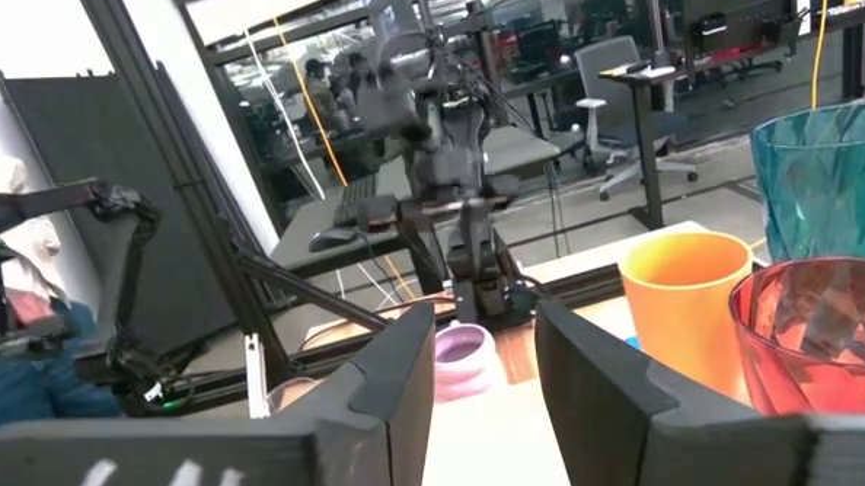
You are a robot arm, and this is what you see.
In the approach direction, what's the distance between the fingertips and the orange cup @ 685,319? about 148 millimetres
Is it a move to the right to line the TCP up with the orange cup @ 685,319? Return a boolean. true
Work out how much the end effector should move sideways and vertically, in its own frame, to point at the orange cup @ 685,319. right 131 millimetres / down 87 millimetres
